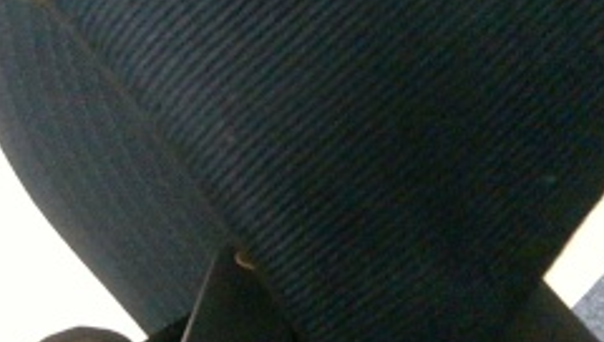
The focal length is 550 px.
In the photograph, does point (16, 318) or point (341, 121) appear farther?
point (16, 318)

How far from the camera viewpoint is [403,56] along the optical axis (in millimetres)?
60

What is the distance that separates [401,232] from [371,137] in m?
0.012

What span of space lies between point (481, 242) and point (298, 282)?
2.2 centimetres

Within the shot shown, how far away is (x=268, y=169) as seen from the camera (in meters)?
0.065

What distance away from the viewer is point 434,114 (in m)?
0.061

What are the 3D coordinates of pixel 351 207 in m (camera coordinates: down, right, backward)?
(0.004, 0.006, -0.065)

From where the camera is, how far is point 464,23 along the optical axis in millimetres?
59

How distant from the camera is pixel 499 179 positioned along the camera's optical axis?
0.205 ft

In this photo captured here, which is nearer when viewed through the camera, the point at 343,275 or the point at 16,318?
the point at 343,275

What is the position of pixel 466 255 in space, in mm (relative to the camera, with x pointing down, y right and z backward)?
(10, 19, -65)

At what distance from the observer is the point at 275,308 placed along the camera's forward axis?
0.071 metres

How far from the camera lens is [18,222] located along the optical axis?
0.676ft

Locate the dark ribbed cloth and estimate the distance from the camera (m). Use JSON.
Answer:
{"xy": [356, 84], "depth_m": 0.062}

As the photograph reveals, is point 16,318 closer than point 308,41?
No

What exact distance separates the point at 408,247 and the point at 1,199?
0.619 feet

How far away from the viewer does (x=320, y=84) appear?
0.062m
